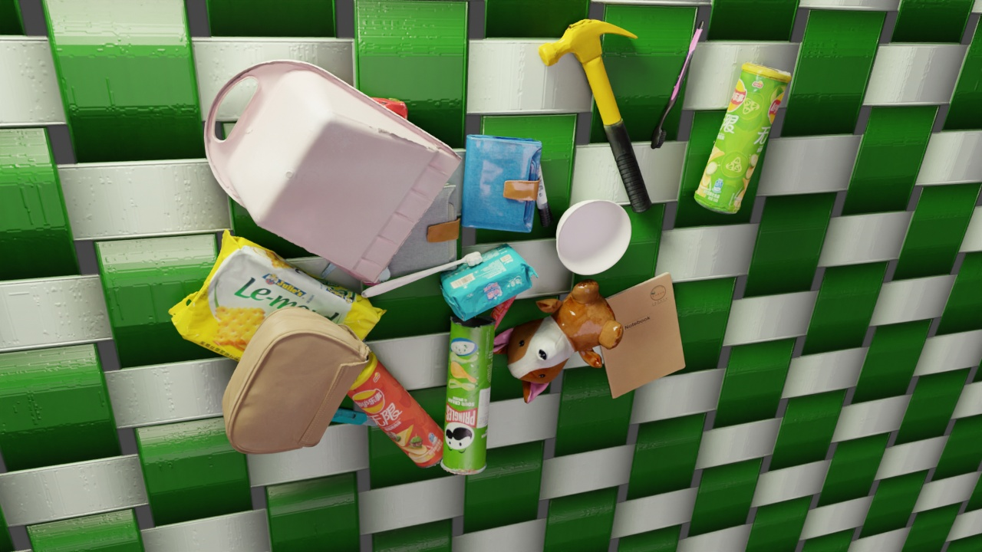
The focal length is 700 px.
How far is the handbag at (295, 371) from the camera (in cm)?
92.0
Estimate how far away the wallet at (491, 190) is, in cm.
98.3
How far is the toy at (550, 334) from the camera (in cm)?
109.3
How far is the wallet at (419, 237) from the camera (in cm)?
98.7
